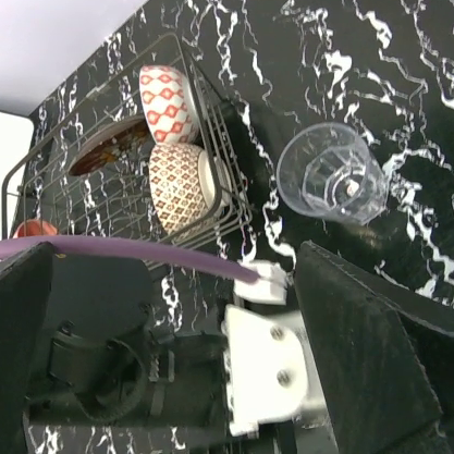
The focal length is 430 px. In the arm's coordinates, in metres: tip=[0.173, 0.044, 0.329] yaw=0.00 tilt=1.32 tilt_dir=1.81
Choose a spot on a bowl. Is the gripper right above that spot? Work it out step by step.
Bowl: at (163, 84)
Going straight down, the gripper lands at: (272, 277)
Offset right in the picture: about -0.189 m
Offset up in the picture: about 0.257 m
Picture right, in the arm's axes = (cos(yaw), sin(yaw)) = (cos(0.00), sin(0.00)) = (1.000, 0.000)
Picture up, in the arm's axes = (-sin(yaw), cos(yaw)) = (0.000, 1.000)
Move = offset right * picture right + offset up * picture up = -0.189 * (1.000, 0.000) + 0.257 * (0.000, 1.000) = (-0.189, 0.257) m
Goal = tip + move = (0.173, 0.044) + (-0.189, 0.257) = (-0.016, 0.301) m
Distance to move = sqrt((-0.189)^2 + 0.257^2) = 0.319 m
Lined up (within 0.02 m)? 0.319 >= 0.02, so no
